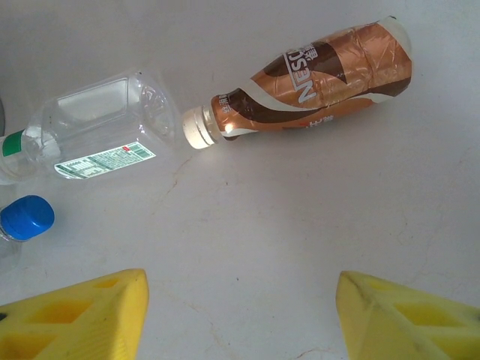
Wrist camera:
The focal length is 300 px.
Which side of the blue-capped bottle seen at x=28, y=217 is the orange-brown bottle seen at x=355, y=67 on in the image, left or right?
Right
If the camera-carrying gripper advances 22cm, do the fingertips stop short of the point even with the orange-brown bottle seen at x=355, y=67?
No
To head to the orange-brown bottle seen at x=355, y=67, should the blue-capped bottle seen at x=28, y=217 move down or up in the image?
Up
